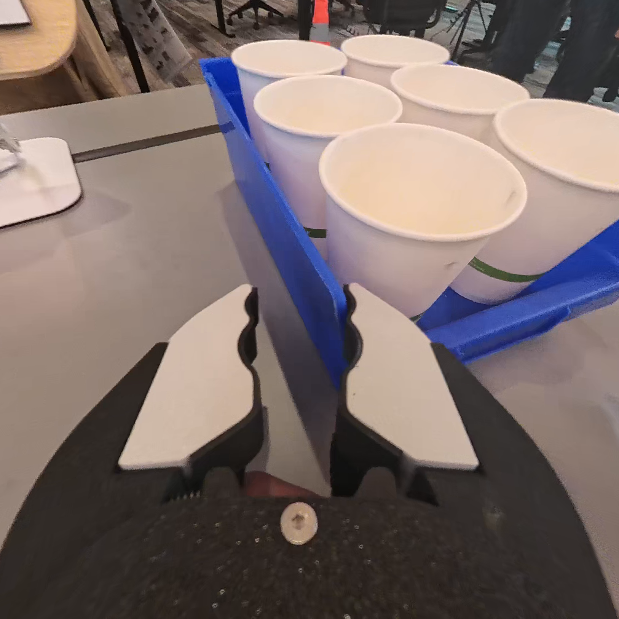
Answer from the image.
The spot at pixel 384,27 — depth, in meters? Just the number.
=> 2.233
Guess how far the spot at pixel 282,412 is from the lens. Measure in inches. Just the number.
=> 7.2
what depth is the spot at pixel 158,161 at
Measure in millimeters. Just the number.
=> 351
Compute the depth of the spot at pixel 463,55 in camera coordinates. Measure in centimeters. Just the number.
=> 308.5
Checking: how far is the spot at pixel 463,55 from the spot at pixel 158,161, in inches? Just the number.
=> 157.1
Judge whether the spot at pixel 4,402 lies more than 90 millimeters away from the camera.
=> Yes
